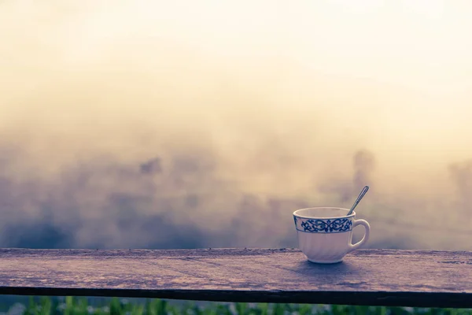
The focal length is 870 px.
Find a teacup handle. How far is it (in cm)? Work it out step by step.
Position in the image: (365, 235)
Endpoints: (355, 249), (364, 220)
Size in the image = √((364 − 355)² + (249 − 220)²) = 30 px
Actual size ≈ 4.2 cm
Distance = focal length × actual size ÷ size in the image = 870 × 4.2 ÷ 30 = 121.8 cm
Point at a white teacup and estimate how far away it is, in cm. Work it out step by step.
Position in the image: (327, 233)
Endpoints: (296, 231), (368, 236)
Size in the image = √((368 − 296)² + (236 − 231)²) = 72 px
Actual size ≈ 9.9 cm
Distance = focal length × actual size ÷ size in the image = 870 × 9.9 ÷ 72 = 119.6 cm
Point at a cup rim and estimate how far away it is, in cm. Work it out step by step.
Position in the image: (323, 217)
Endpoints: (293, 213), (355, 213)
Size in the image = 355 − 293 = 62 px
Actual size ≈ 8.5 cm
Distance = focal length × actual size ÷ size in the image = 870 × 8.5 ÷ 62 = 119.3 cm
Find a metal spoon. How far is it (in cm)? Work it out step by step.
Position in the image: (359, 199)
Endpoints: (348, 215), (367, 186)
Size in the image = √((367 − 348)² + (215 − 186)²) = 35 px
Actual size ≈ 4.9 cm
Distance = focal length × actual size ÷ size in the image = 870 × 4.9 ÷ 35 = 121.8 cm
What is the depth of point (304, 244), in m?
1.208
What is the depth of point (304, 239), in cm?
120.3
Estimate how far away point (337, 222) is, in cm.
117.5
